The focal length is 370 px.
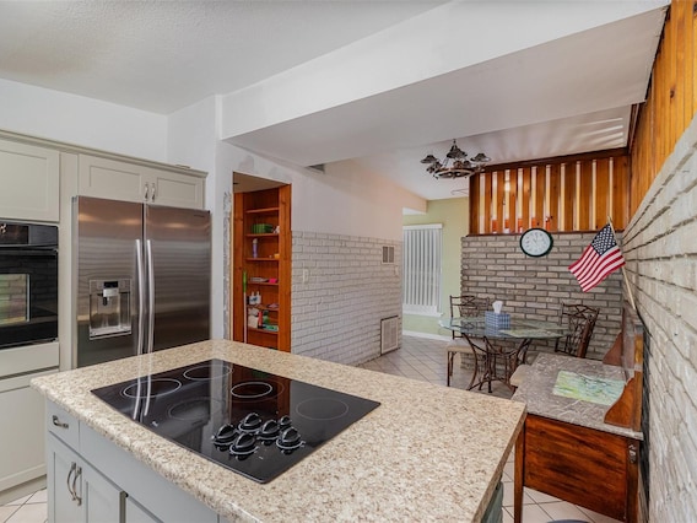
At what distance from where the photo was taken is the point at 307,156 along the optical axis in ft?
11.8

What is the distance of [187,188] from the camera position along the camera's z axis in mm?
2941

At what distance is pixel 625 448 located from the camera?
1756mm

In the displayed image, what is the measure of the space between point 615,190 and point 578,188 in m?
0.35

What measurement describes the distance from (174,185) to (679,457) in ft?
10.1

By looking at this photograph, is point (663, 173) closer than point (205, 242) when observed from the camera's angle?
Yes

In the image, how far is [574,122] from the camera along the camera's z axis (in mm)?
3381

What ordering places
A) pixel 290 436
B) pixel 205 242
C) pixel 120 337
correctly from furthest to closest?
pixel 205 242, pixel 120 337, pixel 290 436

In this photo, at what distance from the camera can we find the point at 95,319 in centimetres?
238

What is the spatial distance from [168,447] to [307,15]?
2.12 metres

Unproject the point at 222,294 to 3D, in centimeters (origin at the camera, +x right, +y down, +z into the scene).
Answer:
(-106, 27, 308)

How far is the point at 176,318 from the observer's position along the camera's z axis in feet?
9.02

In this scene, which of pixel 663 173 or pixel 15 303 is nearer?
pixel 663 173

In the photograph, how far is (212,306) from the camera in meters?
3.05

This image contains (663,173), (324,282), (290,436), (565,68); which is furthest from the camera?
(324,282)

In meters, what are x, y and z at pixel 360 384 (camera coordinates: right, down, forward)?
(0.04, 0.51, 1.54)

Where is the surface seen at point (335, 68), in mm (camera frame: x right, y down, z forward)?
(-88, -1229, 2378)

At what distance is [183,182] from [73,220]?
2.73 ft

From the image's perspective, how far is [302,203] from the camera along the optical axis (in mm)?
4051

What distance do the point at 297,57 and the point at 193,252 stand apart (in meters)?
1.60

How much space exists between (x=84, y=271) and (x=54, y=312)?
0.30 metres

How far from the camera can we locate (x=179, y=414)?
1.19 metres

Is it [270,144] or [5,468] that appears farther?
[270,144]
